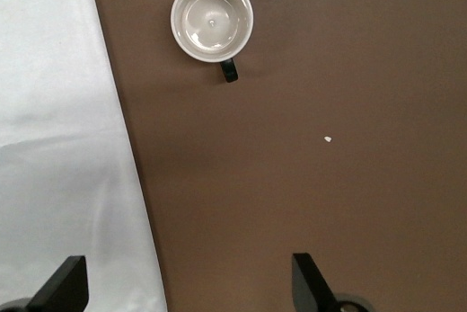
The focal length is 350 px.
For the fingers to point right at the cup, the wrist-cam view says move up.
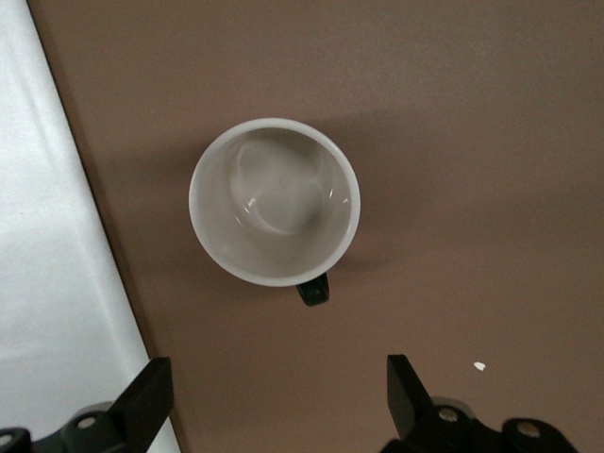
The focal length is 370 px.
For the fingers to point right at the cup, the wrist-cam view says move up.
